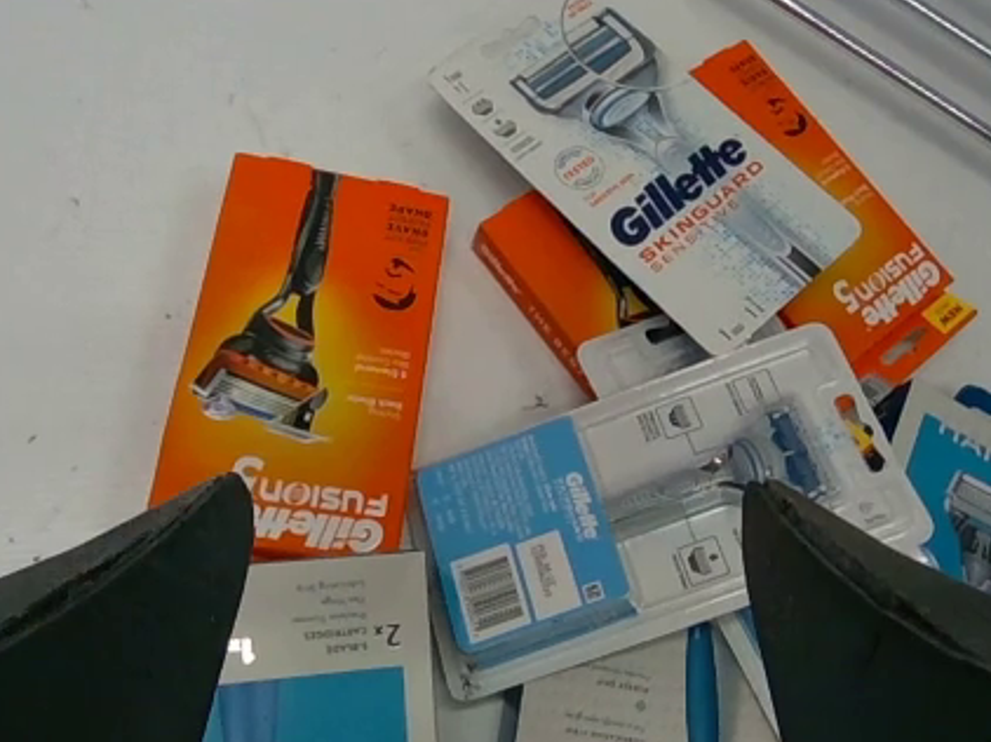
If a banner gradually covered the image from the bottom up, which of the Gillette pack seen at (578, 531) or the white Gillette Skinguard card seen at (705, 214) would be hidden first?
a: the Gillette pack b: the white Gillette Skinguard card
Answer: a: the Gillette pack
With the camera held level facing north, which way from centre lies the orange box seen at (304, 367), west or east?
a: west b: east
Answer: a: west
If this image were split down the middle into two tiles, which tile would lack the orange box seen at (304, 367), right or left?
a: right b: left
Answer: a: right
